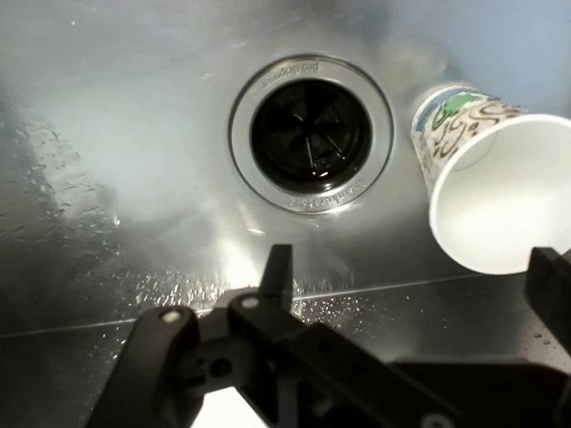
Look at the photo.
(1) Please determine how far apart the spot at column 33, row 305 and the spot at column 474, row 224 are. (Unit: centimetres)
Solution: 34.6 cm
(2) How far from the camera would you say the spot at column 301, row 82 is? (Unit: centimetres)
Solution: 29.8 cm
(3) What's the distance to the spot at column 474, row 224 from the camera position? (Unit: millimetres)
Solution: 254 mm
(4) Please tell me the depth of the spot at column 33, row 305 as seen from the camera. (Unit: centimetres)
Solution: 37.5 cm
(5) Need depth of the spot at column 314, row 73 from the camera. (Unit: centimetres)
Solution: 29.0 cm
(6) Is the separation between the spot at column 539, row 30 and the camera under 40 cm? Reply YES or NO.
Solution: YES
